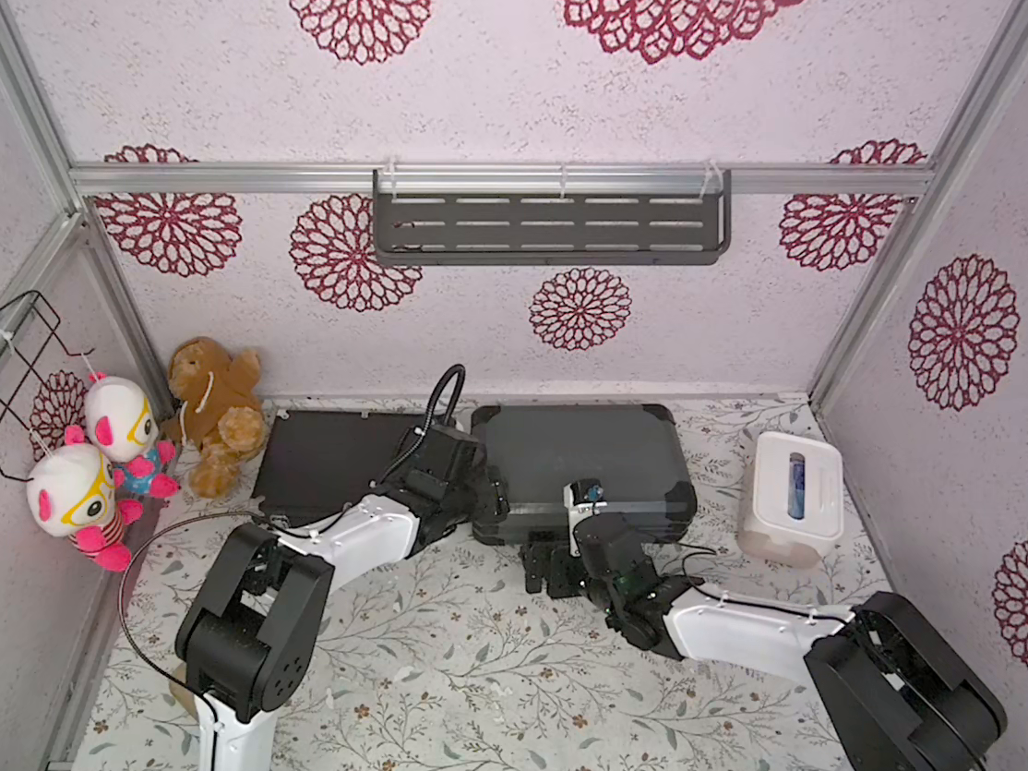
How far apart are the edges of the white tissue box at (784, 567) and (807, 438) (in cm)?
20.6
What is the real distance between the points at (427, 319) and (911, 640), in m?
0.852
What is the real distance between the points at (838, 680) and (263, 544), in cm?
44.2
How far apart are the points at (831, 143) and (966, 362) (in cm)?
34.9
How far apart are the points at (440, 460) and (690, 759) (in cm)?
48.3
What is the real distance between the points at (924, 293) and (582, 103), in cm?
57.8
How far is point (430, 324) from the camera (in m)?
1.169
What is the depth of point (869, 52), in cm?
84.4
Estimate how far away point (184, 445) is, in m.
1.166
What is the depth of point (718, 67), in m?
0.857
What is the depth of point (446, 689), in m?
0.903
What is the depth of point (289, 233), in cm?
103.0
